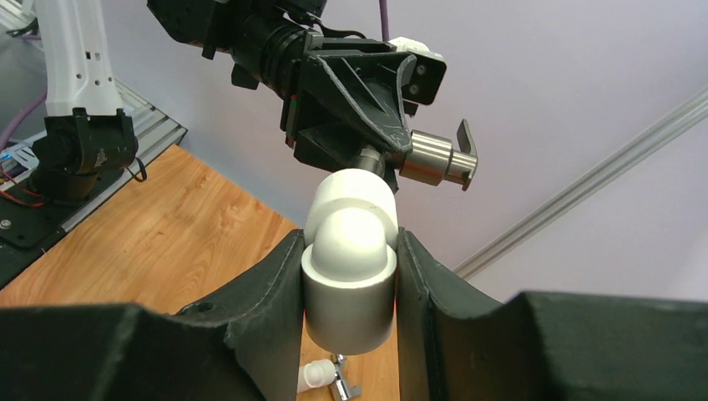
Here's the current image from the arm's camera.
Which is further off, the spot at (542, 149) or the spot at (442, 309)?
the spot at (542, 149)
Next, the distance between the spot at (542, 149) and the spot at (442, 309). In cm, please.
78.9 centimetres
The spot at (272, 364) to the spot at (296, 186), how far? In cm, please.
74.4 centimetres
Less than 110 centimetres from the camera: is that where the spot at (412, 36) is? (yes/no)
yes
